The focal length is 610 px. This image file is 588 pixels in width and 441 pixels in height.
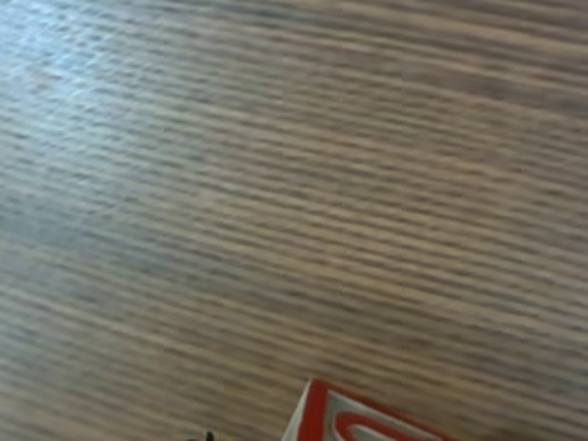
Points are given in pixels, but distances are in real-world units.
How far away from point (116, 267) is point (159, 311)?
1.3cm

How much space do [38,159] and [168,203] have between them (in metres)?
0.029

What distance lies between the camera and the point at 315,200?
0.378 ft

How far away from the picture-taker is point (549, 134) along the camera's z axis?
11.0 cm

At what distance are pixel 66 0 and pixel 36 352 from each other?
7.3 centimetres

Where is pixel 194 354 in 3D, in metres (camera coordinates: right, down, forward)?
(-0.021, 0.027, 0.121)

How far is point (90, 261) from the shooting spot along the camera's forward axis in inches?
4.76

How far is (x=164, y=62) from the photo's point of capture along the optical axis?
0.115 metres

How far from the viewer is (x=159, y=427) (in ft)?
0.406

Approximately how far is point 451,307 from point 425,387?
0.054 feet

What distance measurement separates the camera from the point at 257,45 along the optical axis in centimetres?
11.3

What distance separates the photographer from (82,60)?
4.58 inches

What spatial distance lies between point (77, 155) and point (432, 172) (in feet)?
0.225

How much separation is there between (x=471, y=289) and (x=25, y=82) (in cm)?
9.6

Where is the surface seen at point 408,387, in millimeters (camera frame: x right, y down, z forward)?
(22, 32, 118)

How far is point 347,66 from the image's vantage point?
0.112 metres

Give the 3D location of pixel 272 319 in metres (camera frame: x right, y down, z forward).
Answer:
(-0.004, 0.019, 0.119)

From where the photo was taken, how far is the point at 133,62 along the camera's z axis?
11.5cm
